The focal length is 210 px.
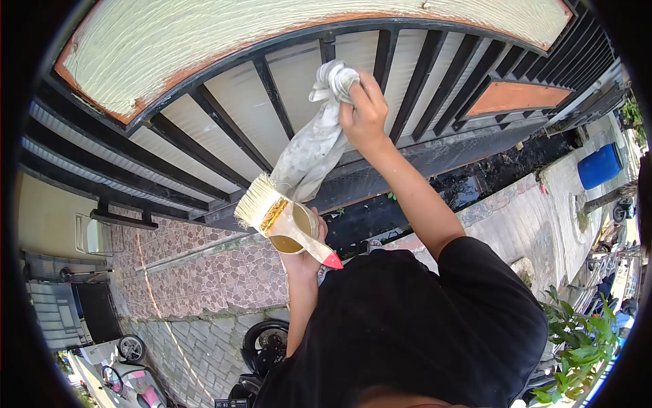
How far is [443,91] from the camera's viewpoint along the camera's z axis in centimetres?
42.0

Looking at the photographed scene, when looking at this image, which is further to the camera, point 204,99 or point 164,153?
point 164,153

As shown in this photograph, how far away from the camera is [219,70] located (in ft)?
0.65

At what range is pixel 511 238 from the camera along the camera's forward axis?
136.7 cm

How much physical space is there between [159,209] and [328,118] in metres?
0.60

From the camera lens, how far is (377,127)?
0.30 meters

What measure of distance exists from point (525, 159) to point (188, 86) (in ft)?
10.15

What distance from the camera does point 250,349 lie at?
1066 mm

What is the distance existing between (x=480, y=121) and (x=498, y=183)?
1.55 meters

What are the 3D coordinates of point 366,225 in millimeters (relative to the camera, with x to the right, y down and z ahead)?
(273, 177, 1793)

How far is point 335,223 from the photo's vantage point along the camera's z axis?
1.84 meters

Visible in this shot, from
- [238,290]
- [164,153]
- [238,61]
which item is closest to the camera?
[238,61]

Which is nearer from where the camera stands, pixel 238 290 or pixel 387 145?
pixel 387 145

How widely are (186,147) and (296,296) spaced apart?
1.239 feet

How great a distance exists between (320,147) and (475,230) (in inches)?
64.07

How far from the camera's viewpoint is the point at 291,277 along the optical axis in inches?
16.02

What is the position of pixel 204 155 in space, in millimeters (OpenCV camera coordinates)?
(-288, -108, 389)

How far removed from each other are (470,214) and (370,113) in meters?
1.60

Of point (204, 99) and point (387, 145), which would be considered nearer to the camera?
point (204, 99)

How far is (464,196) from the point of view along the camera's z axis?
179.8 cm

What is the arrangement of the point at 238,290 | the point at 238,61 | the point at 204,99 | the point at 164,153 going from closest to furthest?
the point at 238,61 → the point at 204,99 → the point at 164,153 → the point at 238,290

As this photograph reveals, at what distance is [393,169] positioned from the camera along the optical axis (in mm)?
350

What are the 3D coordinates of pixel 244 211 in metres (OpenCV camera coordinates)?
(-0.141, 0.010, 0.309)
